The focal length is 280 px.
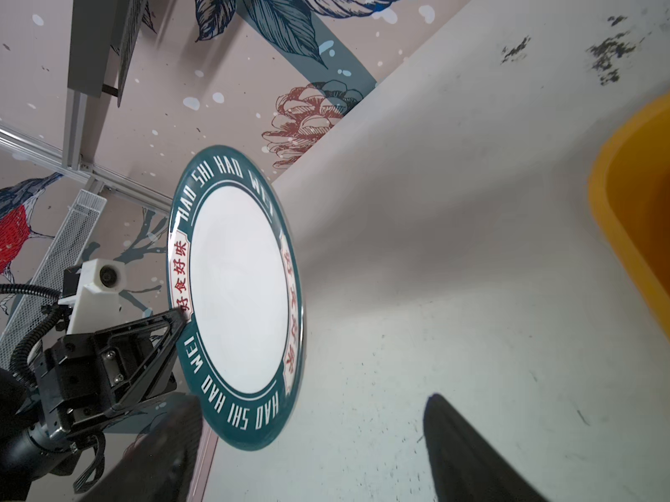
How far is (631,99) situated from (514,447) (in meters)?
0.265

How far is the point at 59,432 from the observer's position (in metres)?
0.186

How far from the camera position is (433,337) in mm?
286

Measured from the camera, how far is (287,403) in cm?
13.6

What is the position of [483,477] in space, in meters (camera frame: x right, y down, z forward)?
(0.033, 0.048, 0.066)

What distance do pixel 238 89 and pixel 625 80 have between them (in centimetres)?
53.9

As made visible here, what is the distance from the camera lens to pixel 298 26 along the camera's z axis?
44.6 centimetres

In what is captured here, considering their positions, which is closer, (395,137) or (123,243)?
(395,137)

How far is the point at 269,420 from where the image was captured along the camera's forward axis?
0.148 m

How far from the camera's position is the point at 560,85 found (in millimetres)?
278

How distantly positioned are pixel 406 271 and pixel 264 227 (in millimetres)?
223

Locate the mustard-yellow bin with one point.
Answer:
[629, 208]

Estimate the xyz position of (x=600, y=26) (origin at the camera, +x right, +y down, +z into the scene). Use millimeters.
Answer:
(238, -190, 270)

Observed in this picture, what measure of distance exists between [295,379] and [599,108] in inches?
12.35

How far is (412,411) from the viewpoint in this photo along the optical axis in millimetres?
278

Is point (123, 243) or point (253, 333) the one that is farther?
point (123, 243)

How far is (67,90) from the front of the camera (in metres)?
0.477
